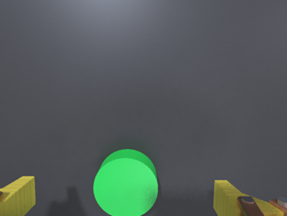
**Has the cap @ [126, 184] got more than 9 inches of space between it and the camera?**
no

**Has the spot at [163, 61] got more than 2 inches of space between it and the camera?**
yes

**Has the spot at [24, 18] got more than 10 inches of space between it and the camera?**
no

**Has the spot at [206, 29] got more than 12 inches of space between it and the camera?**
no

**Has the spot at [210, 12] got more than 2 inches of space between it and the camera?**
yes

**Has the spot at [213, 31] got more than 8.8 inches of space between it and the camera?**
no

**The spot at [62, 165] — depth? Use inches. Tell me briefly.**
Roughly 6 inches from the viewpoint.

